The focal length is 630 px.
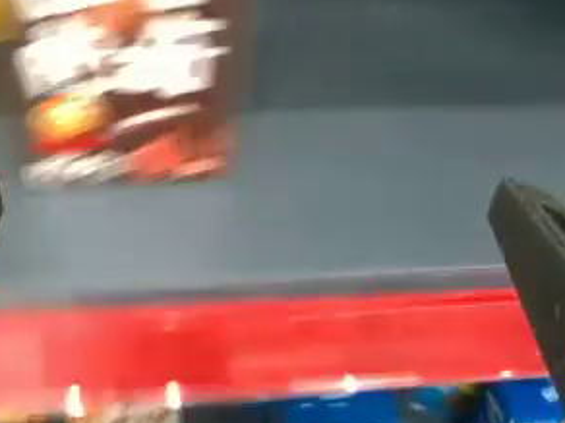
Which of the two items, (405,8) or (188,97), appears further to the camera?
(405,8)

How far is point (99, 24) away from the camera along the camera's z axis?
22.8 centimetres

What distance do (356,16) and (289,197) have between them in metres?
0.200

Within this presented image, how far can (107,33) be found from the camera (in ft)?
0.757

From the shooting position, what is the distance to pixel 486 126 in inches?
14.16

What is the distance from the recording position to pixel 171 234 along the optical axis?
265mm

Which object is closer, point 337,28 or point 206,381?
point 206,381

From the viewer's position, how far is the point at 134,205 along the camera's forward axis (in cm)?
27.5

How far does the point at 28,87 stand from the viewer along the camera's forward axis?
23.9cm

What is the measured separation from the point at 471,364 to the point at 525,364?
0.025 metres

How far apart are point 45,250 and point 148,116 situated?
0.068m

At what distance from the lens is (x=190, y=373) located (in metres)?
0.248

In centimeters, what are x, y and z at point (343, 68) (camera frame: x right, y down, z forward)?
(3.5, -8.4, 38.8)

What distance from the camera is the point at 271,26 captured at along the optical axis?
0.421 meters

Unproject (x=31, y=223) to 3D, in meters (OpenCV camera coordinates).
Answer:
(-0.105, 0.005, 0.258)

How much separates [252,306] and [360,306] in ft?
0.141

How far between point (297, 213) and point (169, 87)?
0.079 meters

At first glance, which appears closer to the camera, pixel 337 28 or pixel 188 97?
pixel 188 97

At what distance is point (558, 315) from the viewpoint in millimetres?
109

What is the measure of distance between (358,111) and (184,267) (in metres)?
0.151

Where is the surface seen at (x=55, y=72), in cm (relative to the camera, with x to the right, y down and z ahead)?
(-8.6, -5.3, 23.6)
